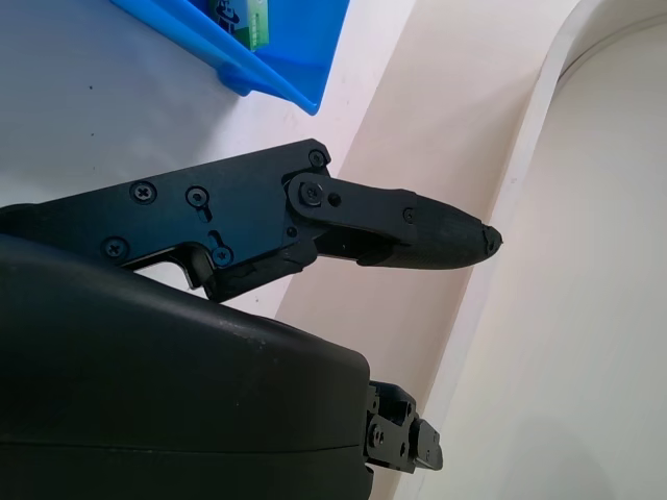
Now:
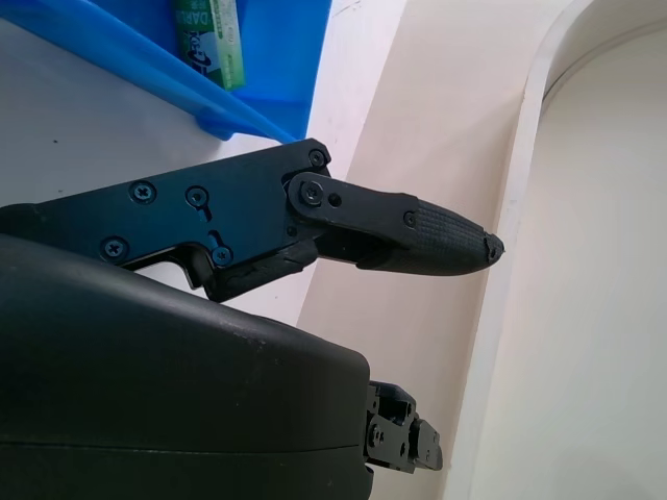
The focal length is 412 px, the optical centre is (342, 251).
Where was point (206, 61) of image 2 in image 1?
[235, 19]
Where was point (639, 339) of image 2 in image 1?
[614, 322]
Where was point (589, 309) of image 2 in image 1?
[572, 291]
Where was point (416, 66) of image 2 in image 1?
[436, 31]
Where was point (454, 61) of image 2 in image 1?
[475, 30]
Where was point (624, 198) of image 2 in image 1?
[622, 187]
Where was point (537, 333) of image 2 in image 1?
[520, 308]
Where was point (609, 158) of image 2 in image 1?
[614, 146]
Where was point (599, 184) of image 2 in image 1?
[601, 171]
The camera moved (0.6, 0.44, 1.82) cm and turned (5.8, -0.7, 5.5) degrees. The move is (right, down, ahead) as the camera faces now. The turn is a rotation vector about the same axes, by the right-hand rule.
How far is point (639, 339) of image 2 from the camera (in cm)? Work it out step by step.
Same point in image 1: (614, 322)
Lens distortion: small
Corrected for the turn = (614, 322) rotated by (-5.8, 0.7, -5.5) degrees = (635, 339)
Parallax in x = 635 − 639 = -4 px, too small to triangulate
Estimated depth ≈ 56.9 cm
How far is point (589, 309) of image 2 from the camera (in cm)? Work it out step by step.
Same point in image 1: (572, 291)
Lens distortion: small
Corrected for the turn = (572, 291) rotated by (-5.8, 0.7, -5.5) degrees = (586, 311)
Parallax in x = 586 − 589 = -3 px, too small to triangulate
Estimated depth ≈ 60.0 cm
